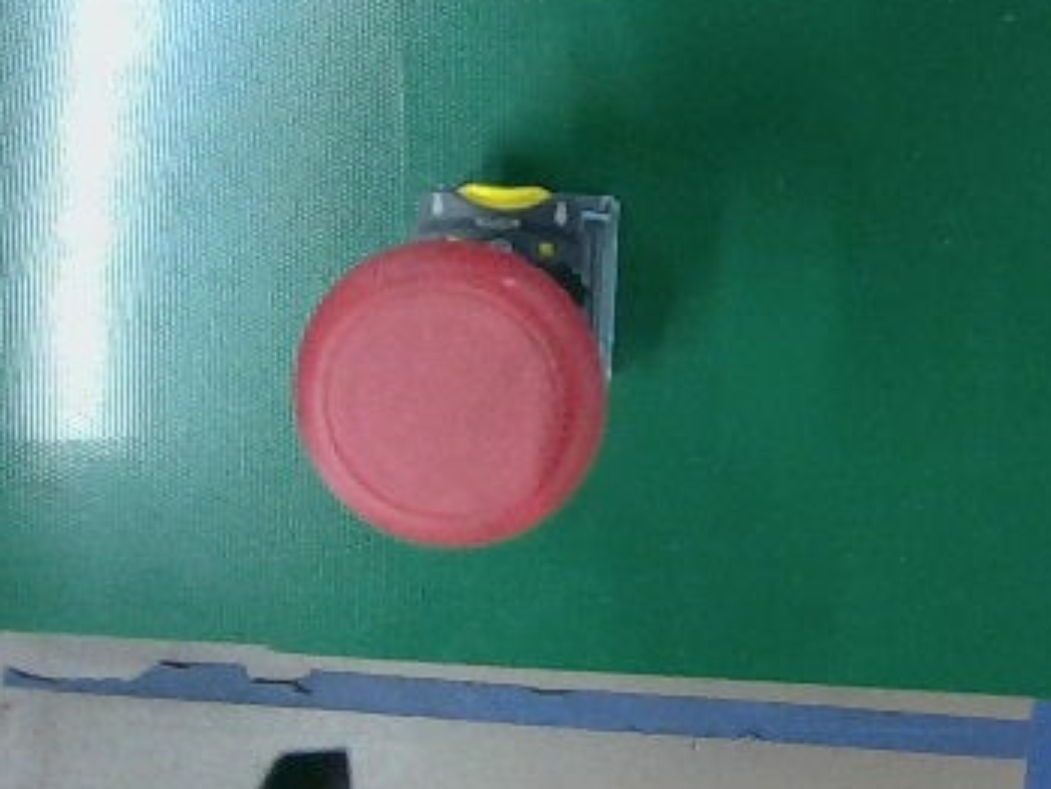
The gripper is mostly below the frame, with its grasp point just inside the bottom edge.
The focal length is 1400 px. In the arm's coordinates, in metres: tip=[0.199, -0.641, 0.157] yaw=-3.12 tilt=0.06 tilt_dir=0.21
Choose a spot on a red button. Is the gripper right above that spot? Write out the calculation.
Red button: pixel (450, 365)
Where the gripper would land: (761, 531)
Gap right in the picture ≈ -0.041 m
Gap up in the picture ≈ 0.043 m
Picture right, in the arm's axes = (cos(yaw), sin(yaw)) = (cos(-3.12), sin(-3.12)) = (-1.000, -0.022)
Picture up, in the arm's axes = (-sin(yaw), cos(yaw)) = (0.022, -1.000)
Move = gap right × picture right + gap up × picture up = -0.041 × (-1.000, -0.022) + 0.043 × (0.022, -1.000) = (0.042, -0.042) m
New position = tip + move = (0.199, -0.641) + (0.042, -0.042) = (0.241, -0.683) m
Length of the move = √(0.042² + (-0.042)²) = 0.059 m
Lined up (within 0.02 m)? 0.059 ≥ 0.02, so no
